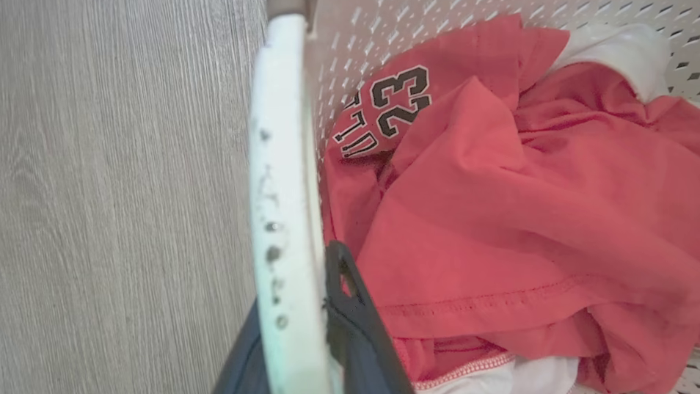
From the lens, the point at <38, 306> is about 309 millimeters away.
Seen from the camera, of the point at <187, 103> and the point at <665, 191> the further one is the point at <187, 103>.
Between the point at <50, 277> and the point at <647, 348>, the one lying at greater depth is the point at <50, 277>.
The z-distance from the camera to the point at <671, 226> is 178 millimeters.
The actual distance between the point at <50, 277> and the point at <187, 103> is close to 212 millimeters.
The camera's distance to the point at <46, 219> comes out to 313 millimeters.
